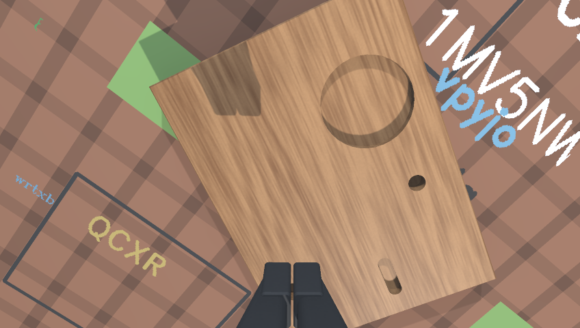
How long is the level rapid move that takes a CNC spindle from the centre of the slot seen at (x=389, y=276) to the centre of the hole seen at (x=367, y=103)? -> 7 centimeters.
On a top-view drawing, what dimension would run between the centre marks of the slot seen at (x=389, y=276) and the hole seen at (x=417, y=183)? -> 4 centimeters.
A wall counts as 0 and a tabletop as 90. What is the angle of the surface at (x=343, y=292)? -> 90°.
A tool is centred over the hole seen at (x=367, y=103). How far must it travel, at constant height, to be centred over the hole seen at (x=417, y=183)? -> 4 centimeters.
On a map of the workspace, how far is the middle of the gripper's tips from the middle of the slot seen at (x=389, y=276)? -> 5 centimeters.
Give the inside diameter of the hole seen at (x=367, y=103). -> 3 centimeters.
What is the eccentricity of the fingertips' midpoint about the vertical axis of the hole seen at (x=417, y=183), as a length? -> 5 centimeters.
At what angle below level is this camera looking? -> 73°.
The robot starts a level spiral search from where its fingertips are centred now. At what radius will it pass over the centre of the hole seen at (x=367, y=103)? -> 6 centimeters.
